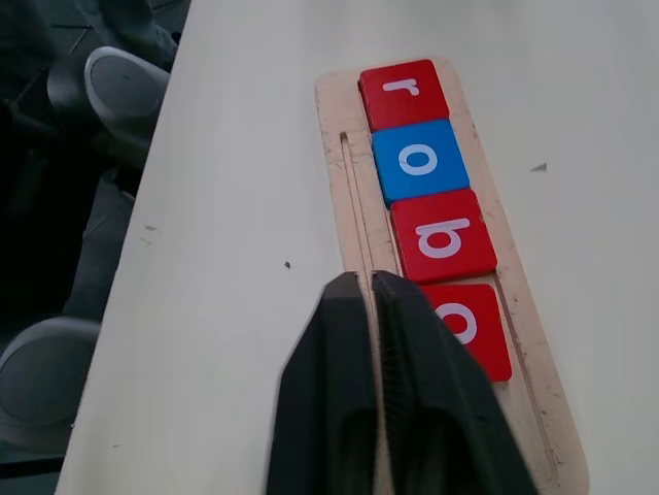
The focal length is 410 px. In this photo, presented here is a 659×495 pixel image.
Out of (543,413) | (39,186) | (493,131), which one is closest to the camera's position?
(543,413)

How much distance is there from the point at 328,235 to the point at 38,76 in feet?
1.115

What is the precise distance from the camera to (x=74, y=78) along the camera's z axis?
0.328 meters

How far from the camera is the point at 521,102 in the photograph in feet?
0.534

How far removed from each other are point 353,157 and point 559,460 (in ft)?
0.369

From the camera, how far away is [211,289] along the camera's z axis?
0.494ft

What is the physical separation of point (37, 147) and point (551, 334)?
0.373 m

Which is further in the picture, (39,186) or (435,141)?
(39,186)

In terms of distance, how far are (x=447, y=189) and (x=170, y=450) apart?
4.97 inches

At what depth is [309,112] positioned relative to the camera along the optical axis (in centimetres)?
17.1

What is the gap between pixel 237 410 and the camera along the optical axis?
13.4 centimetres

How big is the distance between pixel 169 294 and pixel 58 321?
0.682ft

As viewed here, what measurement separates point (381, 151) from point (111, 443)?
13.6 cm

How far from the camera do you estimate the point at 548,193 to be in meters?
0.147

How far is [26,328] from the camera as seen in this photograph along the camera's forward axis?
0.293 m

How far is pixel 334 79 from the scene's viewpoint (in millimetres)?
168

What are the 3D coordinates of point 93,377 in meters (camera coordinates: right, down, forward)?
(-0.083, 0.047, 0.144)

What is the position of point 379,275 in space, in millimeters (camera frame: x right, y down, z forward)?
(13, 6, 93)

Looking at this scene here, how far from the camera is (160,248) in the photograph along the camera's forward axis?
6.27 inches

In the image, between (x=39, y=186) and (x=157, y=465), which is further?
(x=39, y=186)

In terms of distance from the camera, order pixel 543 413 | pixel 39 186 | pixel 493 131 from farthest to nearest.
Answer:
pixel 39 186 > pixel 493 131 > pixel 543 413

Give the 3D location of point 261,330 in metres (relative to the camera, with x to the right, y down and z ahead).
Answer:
(-0.022, 0.029, 0.142)
